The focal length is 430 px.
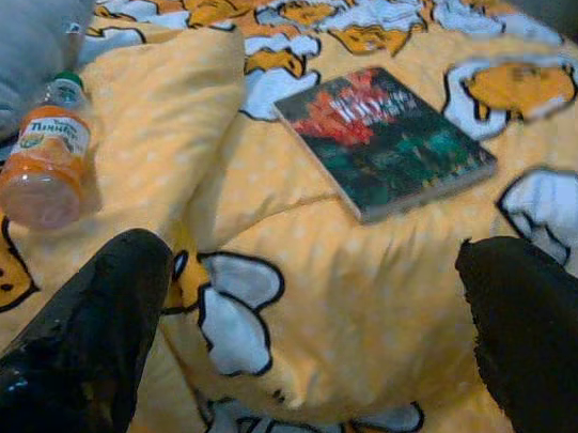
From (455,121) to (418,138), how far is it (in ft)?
0.174

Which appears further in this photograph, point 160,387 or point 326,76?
point 326,76

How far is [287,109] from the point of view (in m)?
0.484

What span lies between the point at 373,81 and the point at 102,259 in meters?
0.469

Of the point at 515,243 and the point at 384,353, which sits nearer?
the point at 515,243

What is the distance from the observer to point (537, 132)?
0.436 m

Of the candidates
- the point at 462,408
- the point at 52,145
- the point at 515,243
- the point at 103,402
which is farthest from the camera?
the point at 462,408

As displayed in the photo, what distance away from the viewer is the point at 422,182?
1.258 feet

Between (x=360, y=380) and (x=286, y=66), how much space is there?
39.5cm

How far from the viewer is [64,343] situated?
6.1 centimetres

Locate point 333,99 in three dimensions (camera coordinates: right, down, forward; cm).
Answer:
(4.9, -12.8, 48.5)

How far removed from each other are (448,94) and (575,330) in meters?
0.465

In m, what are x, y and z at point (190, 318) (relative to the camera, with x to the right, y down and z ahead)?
(-0.079, 0.081, 0.349)

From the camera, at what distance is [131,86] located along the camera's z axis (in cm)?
44.0

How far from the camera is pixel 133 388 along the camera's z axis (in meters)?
0.075

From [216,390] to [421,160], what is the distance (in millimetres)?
282

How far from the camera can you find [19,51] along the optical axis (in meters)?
0.393

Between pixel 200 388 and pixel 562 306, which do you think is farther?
pixel 200 388

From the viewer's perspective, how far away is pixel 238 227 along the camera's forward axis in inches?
14.94

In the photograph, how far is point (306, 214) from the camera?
14.95 inches

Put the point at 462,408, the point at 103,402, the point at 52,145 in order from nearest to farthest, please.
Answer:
the point at 103,402 → the point at 52,145 → the point at 462,408

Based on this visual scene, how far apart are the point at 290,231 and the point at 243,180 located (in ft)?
0.240

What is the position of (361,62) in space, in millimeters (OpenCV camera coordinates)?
(92, -196, 561)
